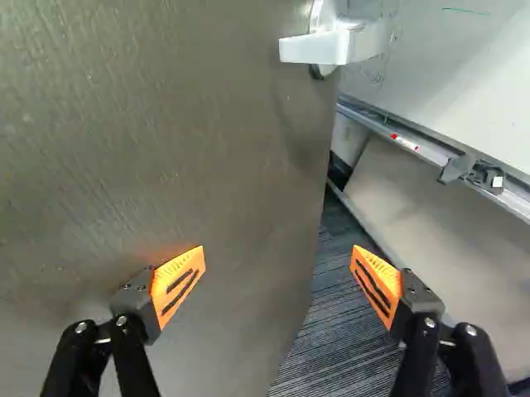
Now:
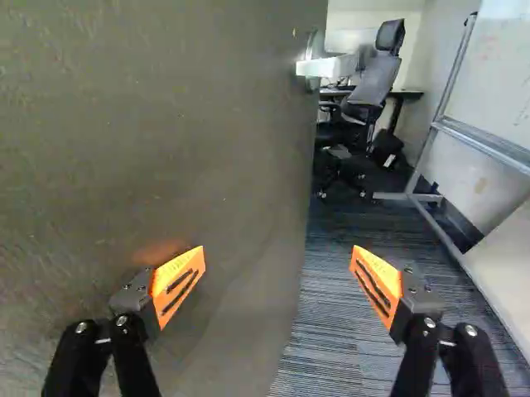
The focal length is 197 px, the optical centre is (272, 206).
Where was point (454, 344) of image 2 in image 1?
on the gripper
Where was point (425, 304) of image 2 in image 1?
on the gripper
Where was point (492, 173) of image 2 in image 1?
[351, 122]
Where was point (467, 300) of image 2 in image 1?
[347, 223]
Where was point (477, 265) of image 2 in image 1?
[350, 195]
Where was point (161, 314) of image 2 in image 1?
on the gripper
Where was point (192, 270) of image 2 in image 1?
on the gripper
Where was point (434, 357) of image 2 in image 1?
on the gripper
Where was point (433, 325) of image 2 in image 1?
on the gripper
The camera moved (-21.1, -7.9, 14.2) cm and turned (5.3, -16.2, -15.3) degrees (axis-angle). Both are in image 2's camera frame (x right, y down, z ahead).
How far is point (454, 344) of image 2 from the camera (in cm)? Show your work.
In image 1: it moves with the camera, so can't triangulate
Depth: about 9.7 cm
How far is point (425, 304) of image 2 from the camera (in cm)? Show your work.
In image 1: it moves with the camera, so can't triangulate
Depth: about 11.0 cm
